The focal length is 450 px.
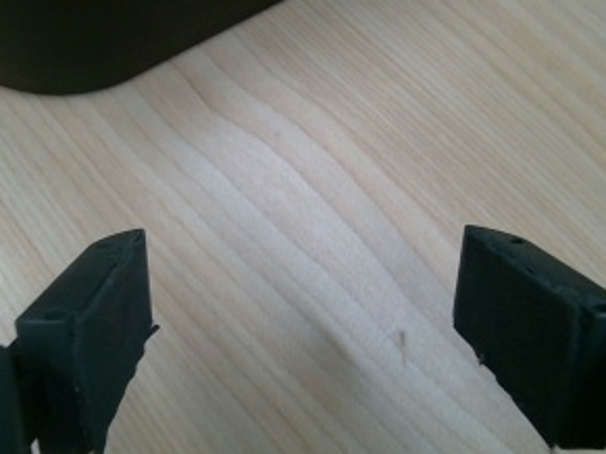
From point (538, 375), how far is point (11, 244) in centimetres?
12.8

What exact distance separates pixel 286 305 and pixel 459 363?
0.06 meters

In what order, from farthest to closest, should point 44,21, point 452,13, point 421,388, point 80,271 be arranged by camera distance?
point 452,13 → point 421,388 → point 44,21 → point 80,271

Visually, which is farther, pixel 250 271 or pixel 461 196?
pixel 461 196

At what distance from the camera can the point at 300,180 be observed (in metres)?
0.15

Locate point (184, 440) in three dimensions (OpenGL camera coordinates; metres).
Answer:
(-0.030, -0.054, -0.113)

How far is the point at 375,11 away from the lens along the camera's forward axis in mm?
188

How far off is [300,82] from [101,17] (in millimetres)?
71

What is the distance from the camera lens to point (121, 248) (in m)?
0.08

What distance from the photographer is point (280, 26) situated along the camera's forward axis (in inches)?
6.80

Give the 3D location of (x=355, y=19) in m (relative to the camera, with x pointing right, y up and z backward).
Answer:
(0.021, 0.084, -0.183)

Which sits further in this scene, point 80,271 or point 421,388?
point 421,388

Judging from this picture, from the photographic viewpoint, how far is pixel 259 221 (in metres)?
0.14

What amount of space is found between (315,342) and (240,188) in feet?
0.17

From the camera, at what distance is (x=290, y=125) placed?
0.513ft

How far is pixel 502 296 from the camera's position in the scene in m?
0.08

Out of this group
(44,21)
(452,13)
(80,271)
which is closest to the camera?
(80,271)

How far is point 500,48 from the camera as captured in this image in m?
0.20

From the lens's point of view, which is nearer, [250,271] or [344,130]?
[250,271]

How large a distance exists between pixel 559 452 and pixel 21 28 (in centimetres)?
18.6

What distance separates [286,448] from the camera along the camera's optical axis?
118 millimetres

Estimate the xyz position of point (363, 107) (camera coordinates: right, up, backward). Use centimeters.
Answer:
(2.2, 4.4, -16.7)

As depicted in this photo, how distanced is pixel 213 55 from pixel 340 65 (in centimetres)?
4.8
